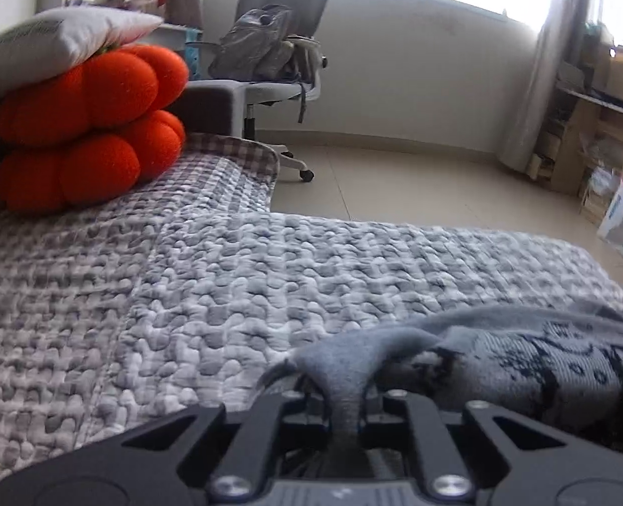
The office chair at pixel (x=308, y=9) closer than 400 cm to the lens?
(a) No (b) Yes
(b) Yes
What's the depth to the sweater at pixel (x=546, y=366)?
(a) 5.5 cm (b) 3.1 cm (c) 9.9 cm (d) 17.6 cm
(d) 17.6 cm
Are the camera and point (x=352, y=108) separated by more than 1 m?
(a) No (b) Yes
(b) Yes
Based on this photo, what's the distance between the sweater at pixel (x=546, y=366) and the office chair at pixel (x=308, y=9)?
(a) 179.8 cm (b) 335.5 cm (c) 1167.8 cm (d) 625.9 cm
(a) 179.8 cm
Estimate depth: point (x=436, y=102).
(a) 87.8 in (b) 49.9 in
(a) 87.8 in
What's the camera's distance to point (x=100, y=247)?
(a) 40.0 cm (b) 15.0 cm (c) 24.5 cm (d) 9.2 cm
(a) 40.0 cm
